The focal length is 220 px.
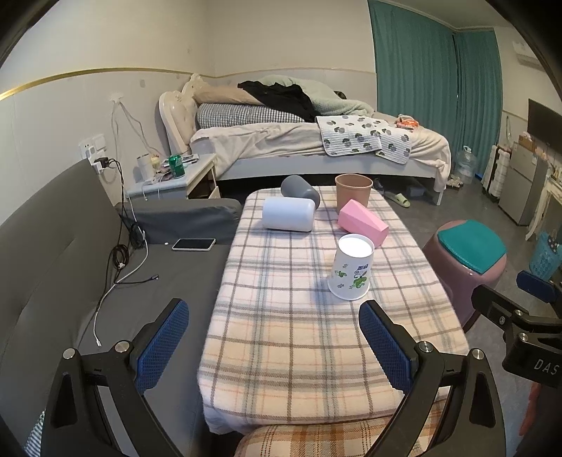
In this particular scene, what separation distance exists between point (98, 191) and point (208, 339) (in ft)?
2.47

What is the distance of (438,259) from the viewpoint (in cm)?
45.0

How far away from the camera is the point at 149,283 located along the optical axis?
0.63 metres

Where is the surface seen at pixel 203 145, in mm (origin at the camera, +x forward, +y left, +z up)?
(1313, 473, 649)

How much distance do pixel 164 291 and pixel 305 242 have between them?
46.6 centimetres

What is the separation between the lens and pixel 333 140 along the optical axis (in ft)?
4.09

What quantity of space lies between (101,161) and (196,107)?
107.3 centimetres

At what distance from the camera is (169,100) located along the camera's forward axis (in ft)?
3.64

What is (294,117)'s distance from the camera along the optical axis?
1320 millimetres

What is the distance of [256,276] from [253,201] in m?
0.28

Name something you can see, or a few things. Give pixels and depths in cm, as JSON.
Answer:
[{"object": "white cup", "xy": [289, 213], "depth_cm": 42.8}, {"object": "paper cup", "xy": [351, 267], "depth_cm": 27.9}, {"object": "grey cup", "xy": [300, 192], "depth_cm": 48.4}, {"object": "pink cup", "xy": [364, 222], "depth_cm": 38.7}, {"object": "tan cup", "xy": [353, 194], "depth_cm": 43.5}]

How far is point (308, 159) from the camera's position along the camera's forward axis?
1.32 metres

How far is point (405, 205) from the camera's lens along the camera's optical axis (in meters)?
1.44

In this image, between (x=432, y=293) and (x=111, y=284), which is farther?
(x=111, y=284)

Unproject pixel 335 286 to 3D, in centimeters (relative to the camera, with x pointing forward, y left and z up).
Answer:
(31.3, -9.4, -6.9)

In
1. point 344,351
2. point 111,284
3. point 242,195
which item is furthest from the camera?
point 242,195

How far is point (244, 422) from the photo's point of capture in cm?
18.6

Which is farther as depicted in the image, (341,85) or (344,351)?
(341,85)
